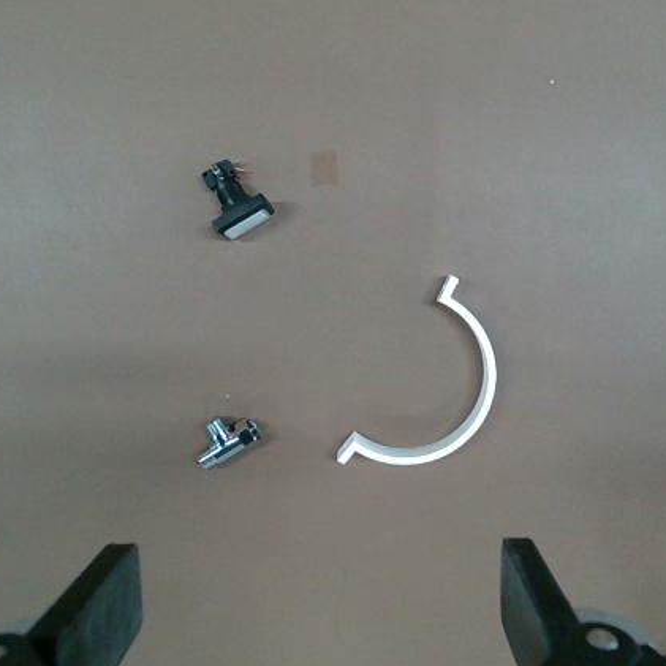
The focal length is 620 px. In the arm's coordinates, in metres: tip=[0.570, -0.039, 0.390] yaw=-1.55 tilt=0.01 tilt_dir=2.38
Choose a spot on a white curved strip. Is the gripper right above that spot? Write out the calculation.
White curved strip: at (355, 443)
Going straight down, the gripper lands at: (355, 350)
Gap right in the picture ≈ -0.002 m
Gap up in the picture ≈ -0.081 m
Picture right, in the arm's axes = (cos(yaw), sin(yaw)) = (cos(-1.55), sin(-1.55)) = (0.021, -1.000)
Picture up, in the arm's axes = (-sin(yaw), cos(yaw)) = (1.000, 0.021)
Move = gap right · picture right + gap up · picture up = -0.002 · (0.021, -1.000) + (-0.081) · (1.000, 0.021) = (-0.081, 0.000) m
Target = tip + move = (0.570, -0.039) + (-0.081, 0.000) = (0.489, -0.039) m
Distance to move = √((-0.081)² + 0.000²) = 0.081 m
Lined up (within 0.02 m)? 0.081 ≥ 0.02, so no
